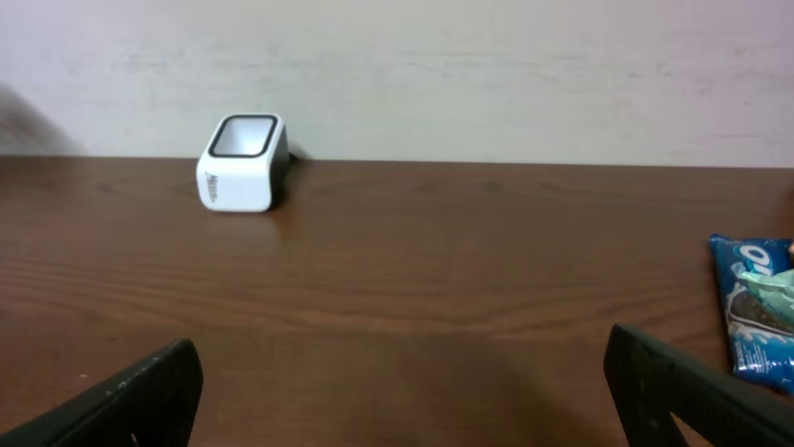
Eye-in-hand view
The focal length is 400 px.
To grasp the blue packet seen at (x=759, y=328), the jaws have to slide right.
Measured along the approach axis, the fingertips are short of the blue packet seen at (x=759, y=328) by 16 cm.
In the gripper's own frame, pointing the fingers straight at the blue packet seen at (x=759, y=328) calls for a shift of 27 cm right and 12 cm down.
